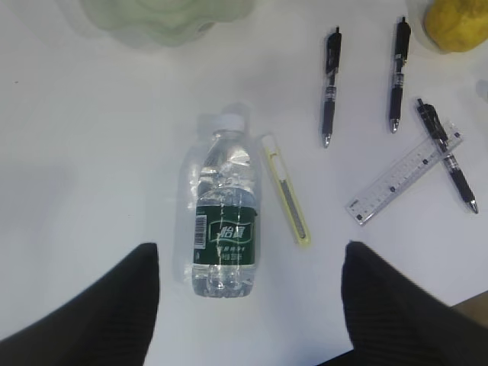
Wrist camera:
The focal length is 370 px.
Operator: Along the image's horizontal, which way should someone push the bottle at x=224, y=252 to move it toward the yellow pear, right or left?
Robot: right
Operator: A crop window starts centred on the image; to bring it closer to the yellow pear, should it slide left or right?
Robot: right
